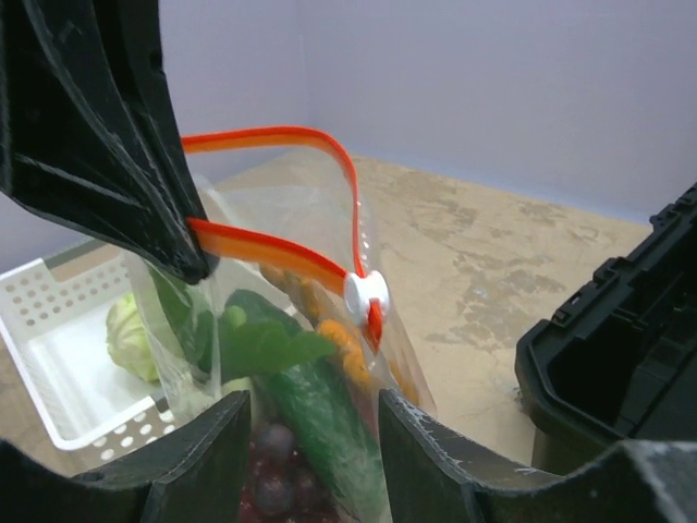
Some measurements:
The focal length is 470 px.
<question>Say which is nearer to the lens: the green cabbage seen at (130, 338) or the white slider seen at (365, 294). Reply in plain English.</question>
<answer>The nearer to the camera, of the green cabbage seen at (130, 338) and the white slider seen at (365, 294), is the white slider.</answer>
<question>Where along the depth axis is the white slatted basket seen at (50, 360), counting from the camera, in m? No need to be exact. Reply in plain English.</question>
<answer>Measured from the camera, the white slatted basket seen at (50, 360) is 0.48 metres away.</answer>
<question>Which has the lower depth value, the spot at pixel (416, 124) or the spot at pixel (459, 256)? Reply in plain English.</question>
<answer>Depth-wise, of the spot at pixel (416, 124) and the spot at pixel (459, 256), the nearer is the spot at pixel (459, 256).</answer>
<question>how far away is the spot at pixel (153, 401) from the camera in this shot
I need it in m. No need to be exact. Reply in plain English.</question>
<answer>The estimated depth of the spot at pixel (153, 401) from the camera is 0.32 metres.</answer>
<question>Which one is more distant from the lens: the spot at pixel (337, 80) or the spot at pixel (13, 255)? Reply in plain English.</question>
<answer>Measured from the camera, the farther of the spot at pixel (337, 80) and the spot at pixel (13, 255) is the spot at pixel (337, 80).</answer>
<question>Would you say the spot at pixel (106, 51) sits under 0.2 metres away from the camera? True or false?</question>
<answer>true</answer>
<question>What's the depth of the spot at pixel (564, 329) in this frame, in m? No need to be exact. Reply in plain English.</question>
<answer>The spot at pixel (564, 329) lies at roughly 0.32 metres from the camera.</answer>
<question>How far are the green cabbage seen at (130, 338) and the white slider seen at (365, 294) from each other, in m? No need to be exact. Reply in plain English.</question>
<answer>distance from the green cabbage seen at (130, 338) to the white slider seen at (365, 294) is roughly 0.34 metres</answer>
